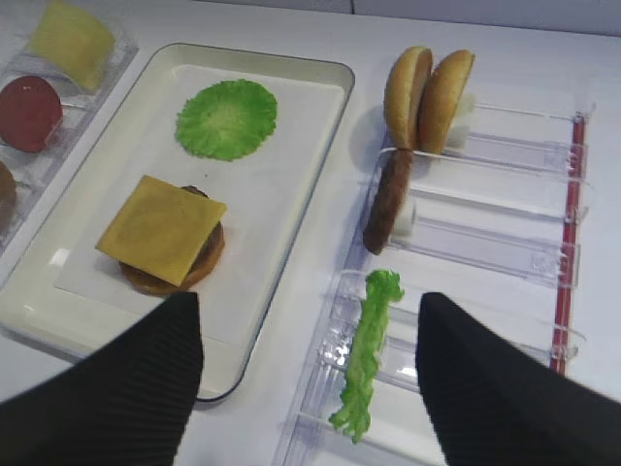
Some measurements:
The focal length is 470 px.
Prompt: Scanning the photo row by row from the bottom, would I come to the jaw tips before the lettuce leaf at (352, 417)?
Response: Nope.

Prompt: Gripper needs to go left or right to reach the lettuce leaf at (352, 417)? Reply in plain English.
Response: The lateral correction needed for the lettuce leaf at (352, 417) is to the right.

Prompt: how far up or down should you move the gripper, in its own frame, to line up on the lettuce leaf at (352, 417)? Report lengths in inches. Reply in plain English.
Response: The up/down move of the end effector in its own frame that lines it up with the lettuce leaf at (352, 417) is 6.4in down.

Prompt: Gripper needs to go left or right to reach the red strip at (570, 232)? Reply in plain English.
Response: The lateral correction needed for the red strip at (570, 232) is to the right.

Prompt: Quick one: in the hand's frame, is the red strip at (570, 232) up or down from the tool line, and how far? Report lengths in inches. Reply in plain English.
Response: The TCP, moving up or down in gripper coordinates to center on the red strip at (570, 232), needs to go 3.7in down.

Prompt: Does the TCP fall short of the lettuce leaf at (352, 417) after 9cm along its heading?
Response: Yep.

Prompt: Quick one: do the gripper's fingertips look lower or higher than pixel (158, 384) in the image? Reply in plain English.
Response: In the image, the gripper's fingertips appear higher than pixel (158, 384).

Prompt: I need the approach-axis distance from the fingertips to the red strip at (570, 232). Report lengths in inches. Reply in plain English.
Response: The red strip at (570, 232) lies ahead of the gripper tips, along the gripper axis, by 10.6in.

